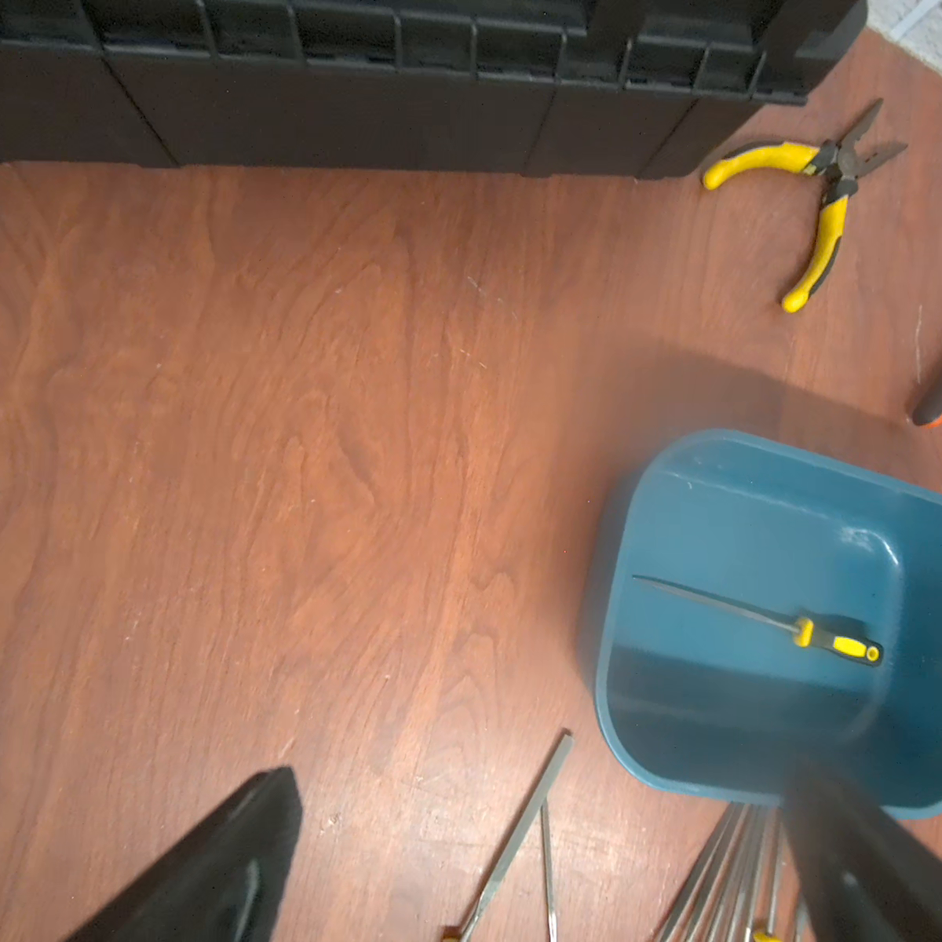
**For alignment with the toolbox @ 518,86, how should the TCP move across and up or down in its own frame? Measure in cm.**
1.1 centimetres to the left, 12.6 centimetres up.

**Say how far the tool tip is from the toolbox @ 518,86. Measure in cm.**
Approx. 23.4 centimetres.

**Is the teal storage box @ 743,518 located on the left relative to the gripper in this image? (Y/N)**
N.

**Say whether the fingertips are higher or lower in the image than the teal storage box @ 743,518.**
Lower.

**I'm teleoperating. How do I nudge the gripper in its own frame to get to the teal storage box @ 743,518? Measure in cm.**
12.4 centimetres to the right, 7.9 centimetres down, 22.4 centimetres forward.

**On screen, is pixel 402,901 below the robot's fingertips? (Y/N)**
Y.

